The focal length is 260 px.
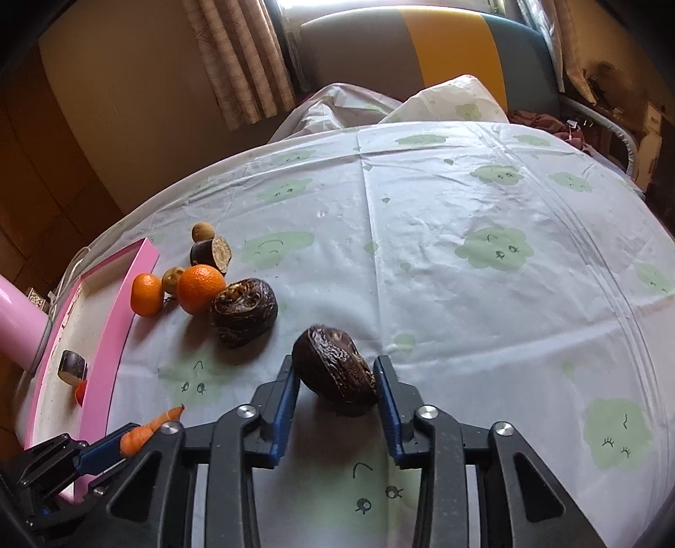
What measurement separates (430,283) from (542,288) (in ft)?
0.261

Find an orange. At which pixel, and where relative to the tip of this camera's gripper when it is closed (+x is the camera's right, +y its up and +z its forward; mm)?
(199, 287), offset (-95, 41, 33)

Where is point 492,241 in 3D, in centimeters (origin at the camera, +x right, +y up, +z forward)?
(11.5, 3.9, 16.2)

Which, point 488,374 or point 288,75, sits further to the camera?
point 288,75

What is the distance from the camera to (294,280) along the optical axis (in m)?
0.183

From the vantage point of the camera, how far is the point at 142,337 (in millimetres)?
188

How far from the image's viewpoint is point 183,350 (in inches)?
6.59

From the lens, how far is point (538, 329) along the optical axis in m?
0.116

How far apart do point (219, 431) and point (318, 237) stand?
0.552 ft

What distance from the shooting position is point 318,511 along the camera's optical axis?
8.8 cm

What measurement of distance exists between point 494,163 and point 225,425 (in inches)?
12.78

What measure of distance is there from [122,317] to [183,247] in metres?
0.109

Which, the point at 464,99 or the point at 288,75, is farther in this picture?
the point at 288,75

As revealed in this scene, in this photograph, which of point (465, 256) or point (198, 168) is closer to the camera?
point (465, 256)

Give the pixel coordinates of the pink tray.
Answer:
[114,337]

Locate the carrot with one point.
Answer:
(148, 432)

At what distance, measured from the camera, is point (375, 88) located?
0.705 m

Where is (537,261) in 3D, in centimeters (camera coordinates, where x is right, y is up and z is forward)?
(14.3, 2.3, 14.2)

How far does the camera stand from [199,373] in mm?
152

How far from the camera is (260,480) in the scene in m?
0.102
